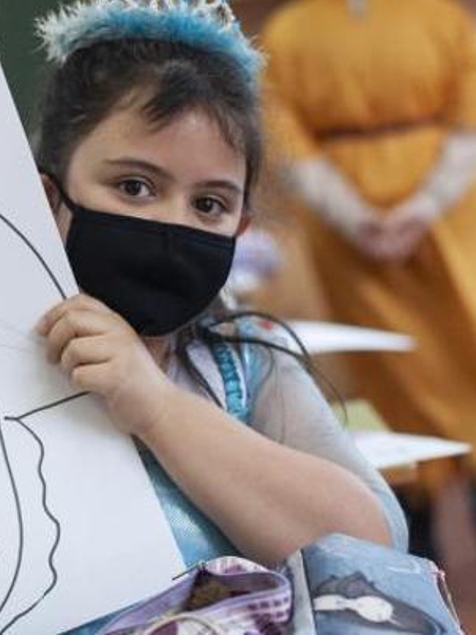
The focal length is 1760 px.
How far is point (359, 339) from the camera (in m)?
2.236
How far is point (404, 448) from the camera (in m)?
1.745
